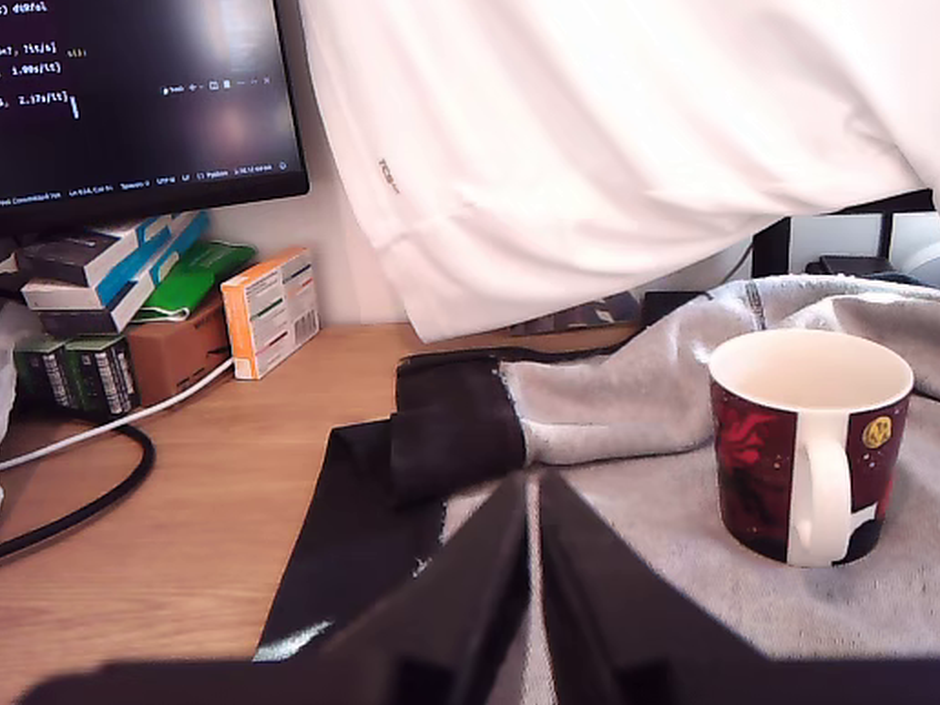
how long is the cup at (802,492) actually, not in the image
Use centimetres.
=> 11.0
